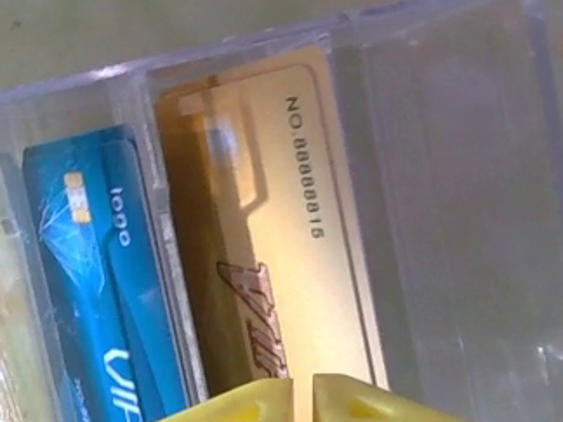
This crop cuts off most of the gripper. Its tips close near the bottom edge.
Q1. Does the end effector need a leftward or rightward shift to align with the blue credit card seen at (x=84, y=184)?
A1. My answer: left.

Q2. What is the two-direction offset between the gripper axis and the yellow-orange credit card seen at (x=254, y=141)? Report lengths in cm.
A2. The gripper should go 0.9 cm to the left and 2.0 cm up.

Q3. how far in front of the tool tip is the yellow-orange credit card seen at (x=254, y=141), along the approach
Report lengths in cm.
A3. Close to 4.4 cm.

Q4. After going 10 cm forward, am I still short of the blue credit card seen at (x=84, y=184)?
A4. no

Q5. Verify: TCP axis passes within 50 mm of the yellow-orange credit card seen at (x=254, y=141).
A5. yes

